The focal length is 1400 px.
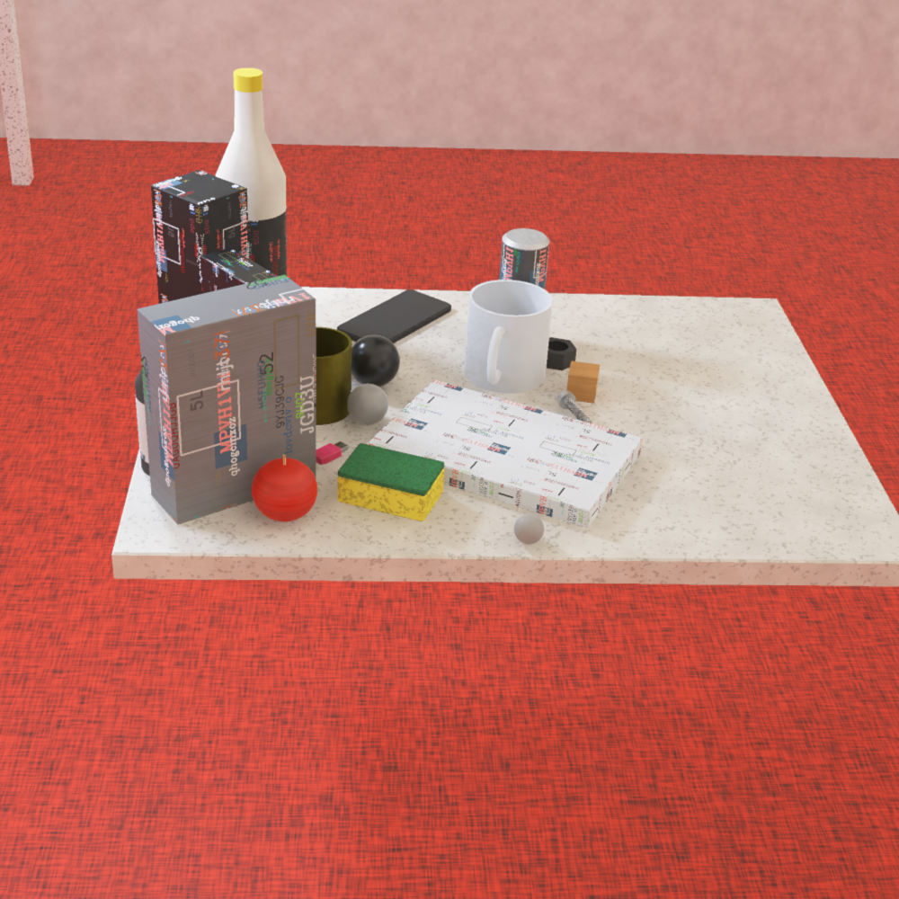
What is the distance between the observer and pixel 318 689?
202.4 centimetres

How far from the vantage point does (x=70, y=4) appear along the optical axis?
3692 millimetres

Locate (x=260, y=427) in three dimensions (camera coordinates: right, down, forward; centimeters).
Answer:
(-17.5, -2.0, 128.9)

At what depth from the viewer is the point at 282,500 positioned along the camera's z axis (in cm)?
126.6

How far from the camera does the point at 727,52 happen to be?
389.0 cm

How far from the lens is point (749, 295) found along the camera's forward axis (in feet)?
10.63

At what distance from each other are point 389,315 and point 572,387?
26.6 centimetres

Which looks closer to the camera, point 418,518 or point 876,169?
point 418,518

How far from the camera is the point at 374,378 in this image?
1494 mm

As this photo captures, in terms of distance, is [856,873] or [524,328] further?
[856,873]

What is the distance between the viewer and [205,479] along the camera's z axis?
1.28 m

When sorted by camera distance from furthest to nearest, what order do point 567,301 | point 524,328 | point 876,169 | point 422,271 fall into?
point 876,169 > point 422,271 > point 567,301 > point 524,328

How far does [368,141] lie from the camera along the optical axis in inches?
155.58

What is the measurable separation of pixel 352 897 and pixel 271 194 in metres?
0.85

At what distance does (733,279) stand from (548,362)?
185.3 cm

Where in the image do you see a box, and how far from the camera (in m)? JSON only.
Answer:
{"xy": [226, 392], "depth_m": 1.248}

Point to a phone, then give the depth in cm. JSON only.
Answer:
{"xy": [396, 316], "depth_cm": 165.2}

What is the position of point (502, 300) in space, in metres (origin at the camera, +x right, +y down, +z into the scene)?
(0.059, -0.167, 1.563)

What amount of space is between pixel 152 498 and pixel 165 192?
318mm
